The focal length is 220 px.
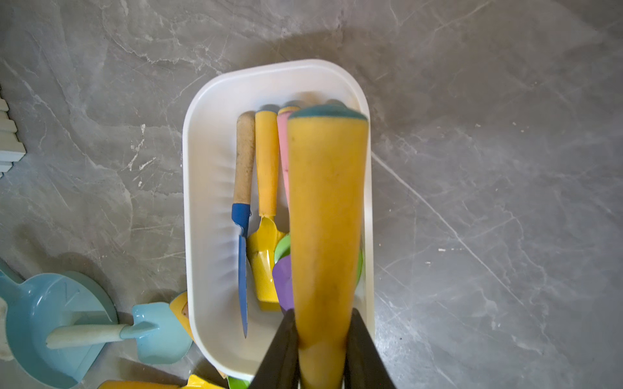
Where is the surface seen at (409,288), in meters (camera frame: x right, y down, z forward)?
(0.092, 0.087, 0.220)

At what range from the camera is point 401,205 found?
22.0cm

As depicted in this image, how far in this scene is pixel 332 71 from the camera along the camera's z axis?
169mm

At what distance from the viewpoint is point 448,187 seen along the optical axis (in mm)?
211

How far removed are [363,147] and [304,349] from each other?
0.208 feet

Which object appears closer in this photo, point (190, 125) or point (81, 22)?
point (190, 125)

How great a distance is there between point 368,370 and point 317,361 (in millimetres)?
17

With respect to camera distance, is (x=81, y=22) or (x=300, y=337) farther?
(x=81, y=22)

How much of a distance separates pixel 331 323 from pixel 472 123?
0.722ft

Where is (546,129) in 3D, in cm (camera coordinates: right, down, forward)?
(20.2, -5.4, 19.3)

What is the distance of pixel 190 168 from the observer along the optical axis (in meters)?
0.197

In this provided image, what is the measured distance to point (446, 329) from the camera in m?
0.214

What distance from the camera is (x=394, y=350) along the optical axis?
225 mm

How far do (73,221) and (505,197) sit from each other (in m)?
0.542

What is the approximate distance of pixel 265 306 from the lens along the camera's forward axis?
24.3cm

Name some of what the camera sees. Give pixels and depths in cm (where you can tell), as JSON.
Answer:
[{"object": "held shovel", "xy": [324, 219]}, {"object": "pink-handled shovel", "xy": [282, 141]}, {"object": "storage box", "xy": [208, 188], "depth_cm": 21.4}]

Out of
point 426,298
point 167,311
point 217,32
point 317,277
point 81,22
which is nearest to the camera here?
point 317,277

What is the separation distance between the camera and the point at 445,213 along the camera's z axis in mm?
212
